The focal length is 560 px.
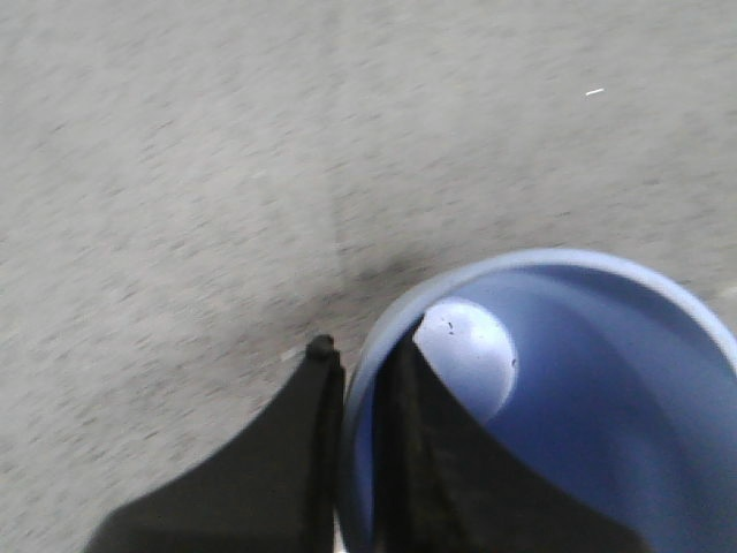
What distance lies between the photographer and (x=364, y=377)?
0.110 meters

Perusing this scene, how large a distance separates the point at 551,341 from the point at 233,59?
9.06 inches

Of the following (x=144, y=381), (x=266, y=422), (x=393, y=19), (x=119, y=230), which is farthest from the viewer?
(x=393, y=19)

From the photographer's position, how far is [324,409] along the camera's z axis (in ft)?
0.309

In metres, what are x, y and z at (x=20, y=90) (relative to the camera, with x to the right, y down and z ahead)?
(-0.192, -0.088, 0.312)

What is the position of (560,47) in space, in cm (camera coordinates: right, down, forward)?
(10.0, -10.7, 29.9)

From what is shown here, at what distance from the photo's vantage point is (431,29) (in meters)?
0.306

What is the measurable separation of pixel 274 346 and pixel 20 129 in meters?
0.184

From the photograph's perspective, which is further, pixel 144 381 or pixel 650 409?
pixel 144 381

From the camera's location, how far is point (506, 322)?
0.193 m

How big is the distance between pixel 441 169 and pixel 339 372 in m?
0.190

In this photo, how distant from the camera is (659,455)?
0.449 feet

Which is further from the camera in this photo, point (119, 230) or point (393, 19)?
point (393, 19)

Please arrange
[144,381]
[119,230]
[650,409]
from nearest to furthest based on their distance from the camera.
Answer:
[650,409]
[144,381]
[119,230]

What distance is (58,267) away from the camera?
0.285 m

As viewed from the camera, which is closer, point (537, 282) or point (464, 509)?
point (464, 509)

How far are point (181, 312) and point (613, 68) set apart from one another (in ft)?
0.822

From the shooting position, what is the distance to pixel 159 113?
0.995ft

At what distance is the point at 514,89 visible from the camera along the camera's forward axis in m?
0.294

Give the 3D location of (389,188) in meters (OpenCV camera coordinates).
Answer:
(0.010, -0.032, 0.285)

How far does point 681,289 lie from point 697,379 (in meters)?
0.026

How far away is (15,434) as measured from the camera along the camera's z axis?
0.265 m

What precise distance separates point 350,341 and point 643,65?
0.674 ft
